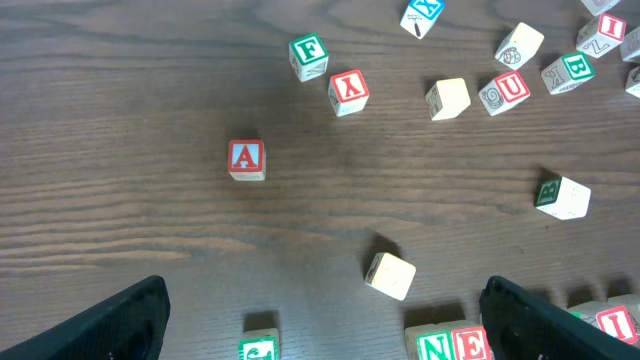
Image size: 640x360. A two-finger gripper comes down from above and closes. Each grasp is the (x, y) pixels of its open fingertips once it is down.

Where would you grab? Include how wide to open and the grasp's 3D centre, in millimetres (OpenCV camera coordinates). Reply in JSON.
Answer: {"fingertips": [[316, 101], [374, 95]], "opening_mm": 61, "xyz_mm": [24, -84, 332]}

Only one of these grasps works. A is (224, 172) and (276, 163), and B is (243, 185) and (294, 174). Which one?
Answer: A

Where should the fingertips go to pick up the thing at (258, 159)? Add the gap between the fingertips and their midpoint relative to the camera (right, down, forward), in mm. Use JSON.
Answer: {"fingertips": [[221, 165], [277, 163]], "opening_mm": 53, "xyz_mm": [-68, -15, 307]}

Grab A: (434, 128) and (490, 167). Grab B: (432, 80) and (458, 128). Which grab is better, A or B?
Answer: B

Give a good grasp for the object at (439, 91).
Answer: [[415, 86], [469, 123]]

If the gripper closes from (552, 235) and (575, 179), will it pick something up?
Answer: Yes

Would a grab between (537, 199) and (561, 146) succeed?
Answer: No

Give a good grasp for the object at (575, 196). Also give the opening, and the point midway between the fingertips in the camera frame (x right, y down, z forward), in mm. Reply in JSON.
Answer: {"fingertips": [[542, 173], [565, 227]], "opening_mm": 58, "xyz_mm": [234, 20, 326]}

